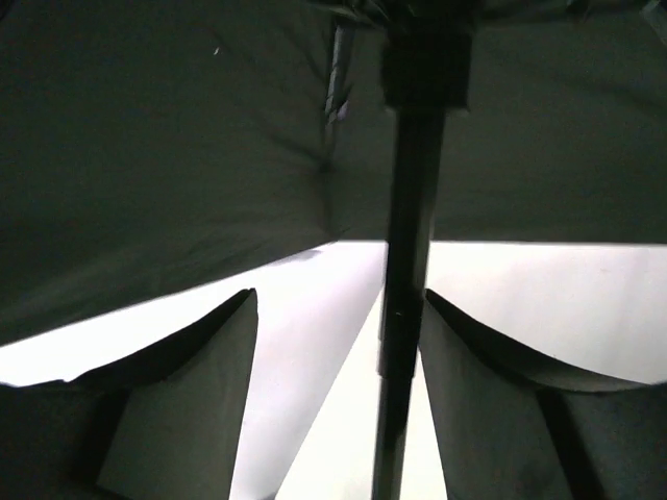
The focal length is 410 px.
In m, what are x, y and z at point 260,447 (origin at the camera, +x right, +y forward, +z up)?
(-0.144, 0.799, -0.395)

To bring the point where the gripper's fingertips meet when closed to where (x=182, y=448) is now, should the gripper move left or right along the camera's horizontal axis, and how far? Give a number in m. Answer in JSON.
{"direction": "left", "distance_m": 0.028}

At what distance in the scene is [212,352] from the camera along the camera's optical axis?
9.7 cm

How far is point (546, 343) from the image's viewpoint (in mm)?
544

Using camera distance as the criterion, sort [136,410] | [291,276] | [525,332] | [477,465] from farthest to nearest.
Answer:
[291,276] → [525,332] → [477,465] → [136,410]

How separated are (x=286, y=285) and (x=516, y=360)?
30.04 inches

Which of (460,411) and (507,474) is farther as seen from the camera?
(460,411)

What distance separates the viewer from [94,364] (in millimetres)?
652

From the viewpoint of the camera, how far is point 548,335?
21.54 inches

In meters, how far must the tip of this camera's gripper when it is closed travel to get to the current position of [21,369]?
0.66

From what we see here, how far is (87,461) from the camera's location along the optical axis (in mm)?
55

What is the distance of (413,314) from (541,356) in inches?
1.96

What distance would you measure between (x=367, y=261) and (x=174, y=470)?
86.1 cm

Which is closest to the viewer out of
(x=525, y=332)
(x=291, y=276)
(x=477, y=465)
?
(x=477, y=465)

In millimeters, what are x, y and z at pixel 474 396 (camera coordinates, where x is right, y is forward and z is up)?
(30, 87, -32)

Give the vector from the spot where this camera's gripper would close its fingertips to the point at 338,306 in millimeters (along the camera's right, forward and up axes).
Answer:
(11, 740, -114)

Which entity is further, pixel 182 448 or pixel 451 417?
pixel 451 417

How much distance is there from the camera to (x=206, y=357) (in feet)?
0.30

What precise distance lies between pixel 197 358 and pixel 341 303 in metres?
0.81

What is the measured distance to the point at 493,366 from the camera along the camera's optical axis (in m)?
0.08

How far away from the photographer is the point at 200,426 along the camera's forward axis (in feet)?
0.29

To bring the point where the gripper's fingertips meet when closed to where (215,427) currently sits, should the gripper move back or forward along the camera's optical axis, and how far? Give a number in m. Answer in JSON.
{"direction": "back", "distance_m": 0.050}

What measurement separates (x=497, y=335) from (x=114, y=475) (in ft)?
0.27

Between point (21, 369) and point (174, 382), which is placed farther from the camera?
point (21, 369)

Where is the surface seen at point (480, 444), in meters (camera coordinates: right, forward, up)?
(0.031, 0.084, -0.041)

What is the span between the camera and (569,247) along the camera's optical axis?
606mm

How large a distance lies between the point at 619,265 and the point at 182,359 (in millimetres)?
604
